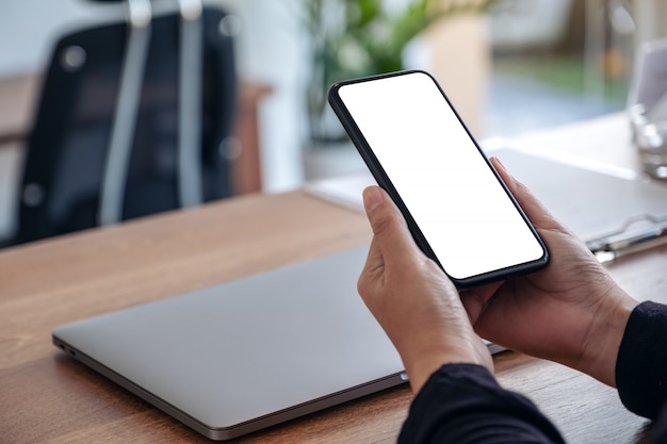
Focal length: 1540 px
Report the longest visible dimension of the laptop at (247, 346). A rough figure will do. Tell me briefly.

I make the laptop at (247, 346) about 0.27 m.

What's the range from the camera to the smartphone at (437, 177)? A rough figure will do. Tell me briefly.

Maybe 0.95 m.

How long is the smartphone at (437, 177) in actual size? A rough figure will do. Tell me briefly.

It's about 0.15 m long.

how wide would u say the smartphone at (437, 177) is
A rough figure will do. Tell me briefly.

Looks like 0.06 m.

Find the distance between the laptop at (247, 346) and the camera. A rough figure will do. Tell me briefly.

0.96 m from the camera.

